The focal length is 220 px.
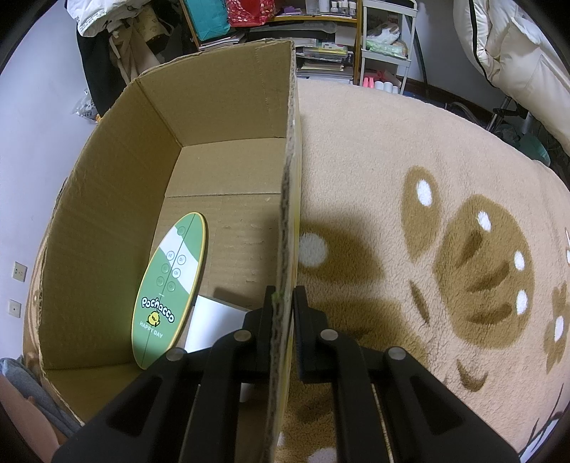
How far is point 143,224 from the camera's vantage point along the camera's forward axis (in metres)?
0.175

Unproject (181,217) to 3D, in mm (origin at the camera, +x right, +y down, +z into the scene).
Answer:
(-99, -18, 192)

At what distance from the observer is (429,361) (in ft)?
0.408

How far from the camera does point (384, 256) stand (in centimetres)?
16.2

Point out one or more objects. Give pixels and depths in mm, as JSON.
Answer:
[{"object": "beige rug", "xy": [428, 150], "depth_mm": 200}, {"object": "green oval Pochacco board", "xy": [171, 285], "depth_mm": 161}]

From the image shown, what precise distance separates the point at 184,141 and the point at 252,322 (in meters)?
0.217

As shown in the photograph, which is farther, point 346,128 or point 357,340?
point 346,128

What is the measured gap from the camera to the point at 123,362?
0.132 metres

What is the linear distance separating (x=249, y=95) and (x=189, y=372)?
0.644ft

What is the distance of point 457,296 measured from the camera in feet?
0.457

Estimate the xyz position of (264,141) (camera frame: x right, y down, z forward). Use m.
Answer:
(-0.022, -0.098, 0.211)

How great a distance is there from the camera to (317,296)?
0.157 meters

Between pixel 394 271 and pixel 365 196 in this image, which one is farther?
pixel 365 196

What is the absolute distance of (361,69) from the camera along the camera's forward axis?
2.211ft

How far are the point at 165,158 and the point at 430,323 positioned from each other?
0.962ft

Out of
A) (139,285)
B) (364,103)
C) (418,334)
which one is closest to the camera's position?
(418,334)

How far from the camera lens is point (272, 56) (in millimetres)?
123

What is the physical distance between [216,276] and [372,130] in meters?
0.224
